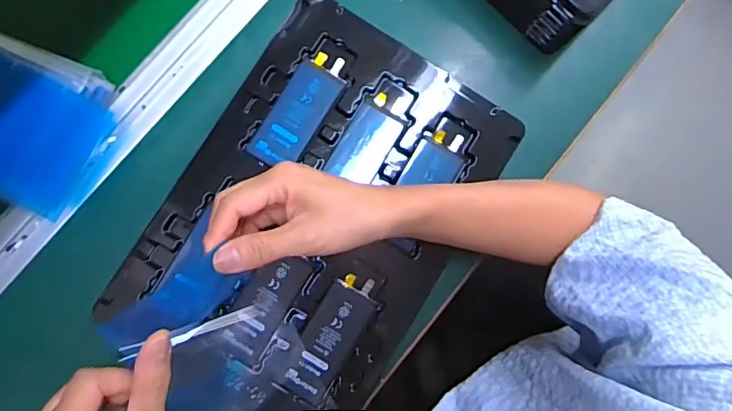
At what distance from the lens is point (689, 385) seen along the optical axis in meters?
0.271

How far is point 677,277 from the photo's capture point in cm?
33.5

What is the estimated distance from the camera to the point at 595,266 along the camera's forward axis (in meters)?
0.382

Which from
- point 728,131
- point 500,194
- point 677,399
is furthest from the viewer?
point 728,131

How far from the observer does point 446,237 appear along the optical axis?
1.232ft

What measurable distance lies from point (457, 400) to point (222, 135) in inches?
11.54

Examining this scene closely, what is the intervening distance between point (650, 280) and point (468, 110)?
0.642 ft

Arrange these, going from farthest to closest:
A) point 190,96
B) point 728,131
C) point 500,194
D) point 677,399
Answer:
point 728,131, point 190,96, point 500,194, point 677,399

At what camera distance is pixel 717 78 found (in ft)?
4.355

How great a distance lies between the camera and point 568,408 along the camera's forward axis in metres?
0.333

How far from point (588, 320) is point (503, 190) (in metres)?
0.110

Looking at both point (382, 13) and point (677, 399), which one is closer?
point (677, 399)

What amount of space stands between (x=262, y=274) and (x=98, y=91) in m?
0.200

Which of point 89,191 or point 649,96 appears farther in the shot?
point 649,96

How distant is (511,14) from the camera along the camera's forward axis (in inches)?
18.40

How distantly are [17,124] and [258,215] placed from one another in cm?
20.2

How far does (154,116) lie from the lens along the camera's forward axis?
0.443m

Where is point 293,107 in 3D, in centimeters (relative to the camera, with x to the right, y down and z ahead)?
(-6.3, -8.4, 43.5)

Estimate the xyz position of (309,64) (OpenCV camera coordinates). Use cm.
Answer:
(-4.9, -12.2, 44.0)

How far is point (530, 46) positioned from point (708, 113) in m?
1.147

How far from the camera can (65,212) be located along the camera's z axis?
421 millimetres

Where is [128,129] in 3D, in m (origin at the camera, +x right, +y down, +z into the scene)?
(-0.206, -0.066, 0.437)

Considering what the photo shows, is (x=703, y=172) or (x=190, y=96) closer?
(x=190, y=96)
